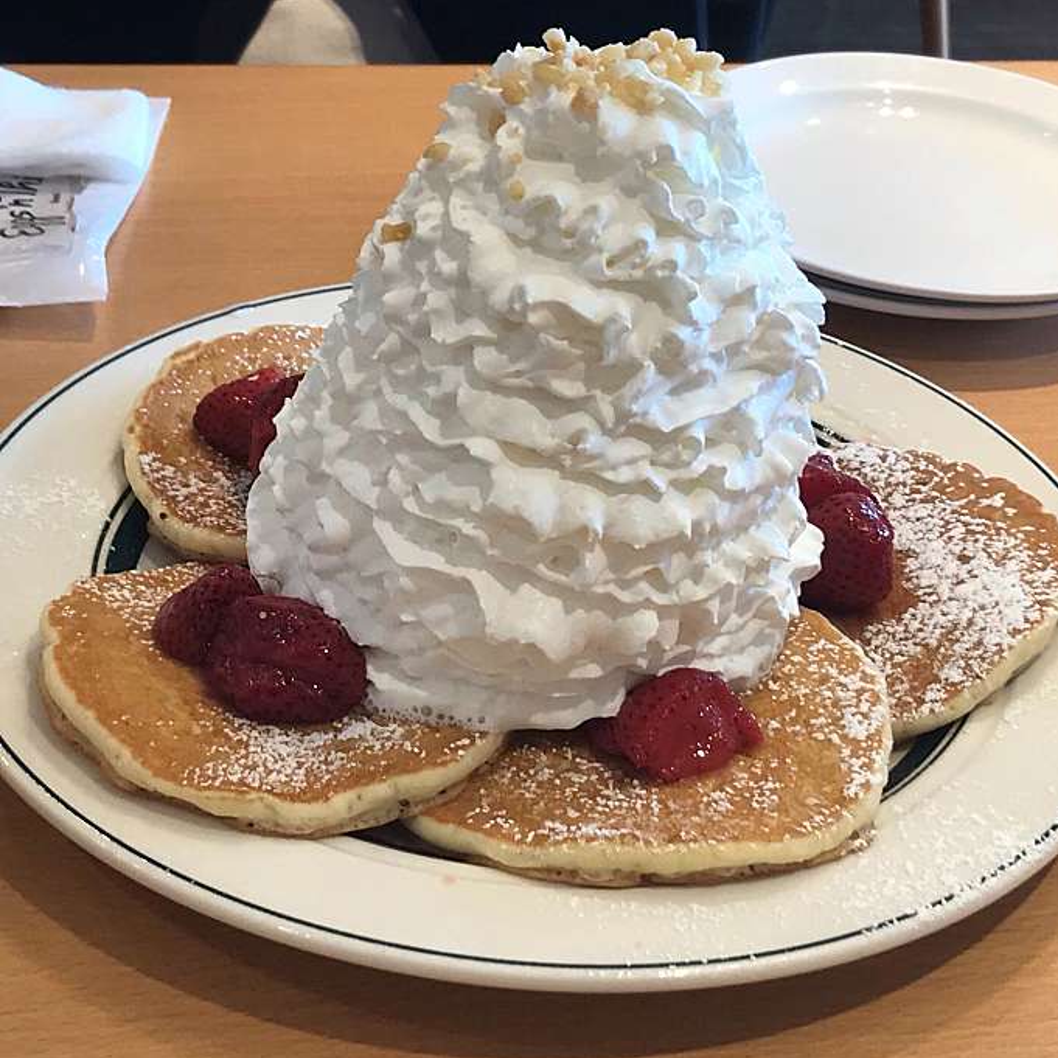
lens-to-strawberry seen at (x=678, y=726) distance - 18.5 inches
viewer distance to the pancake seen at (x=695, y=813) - 17.9 inches
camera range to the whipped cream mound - 18.2 inches
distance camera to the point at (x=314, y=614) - 19.0 inches
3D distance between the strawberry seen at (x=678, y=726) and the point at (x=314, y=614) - 3.4 inches
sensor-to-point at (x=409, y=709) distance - 18.8 inches
